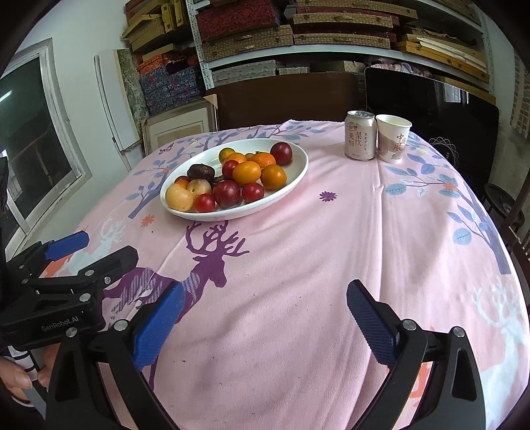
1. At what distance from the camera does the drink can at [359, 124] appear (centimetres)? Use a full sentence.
The estimated depth of the drink can at [359, 124] from the camera is 30.5 cm.
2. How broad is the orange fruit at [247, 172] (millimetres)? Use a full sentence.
The orange fruit at [247, 172] has a width of 41 mm.
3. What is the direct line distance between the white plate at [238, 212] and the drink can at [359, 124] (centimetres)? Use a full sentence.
The distance from the white plate at [238, 212] to the drink can at [359, 124] is 26.6 cm.
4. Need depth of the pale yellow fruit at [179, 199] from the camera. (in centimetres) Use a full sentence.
Relative to the camera, the pale yellow fruit at [179, 199] sits at a depth of 25.4 cm.
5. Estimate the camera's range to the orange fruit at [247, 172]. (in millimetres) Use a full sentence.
The camera sees the orange fruit at [247, 172] at a depth of 274 mm.
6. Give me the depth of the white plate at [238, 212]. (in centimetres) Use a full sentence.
The camera sees the white plate at [238, 212] at a depth of 24.4 cm.
